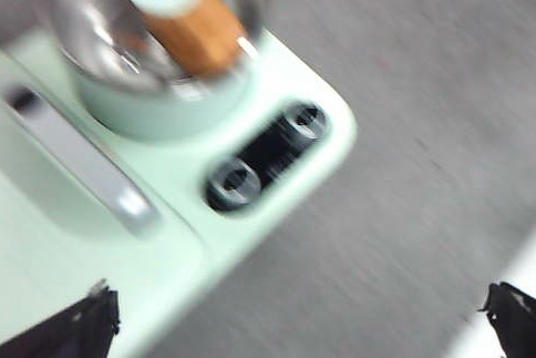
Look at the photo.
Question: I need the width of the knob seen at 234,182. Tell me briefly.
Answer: About 4.4cm.

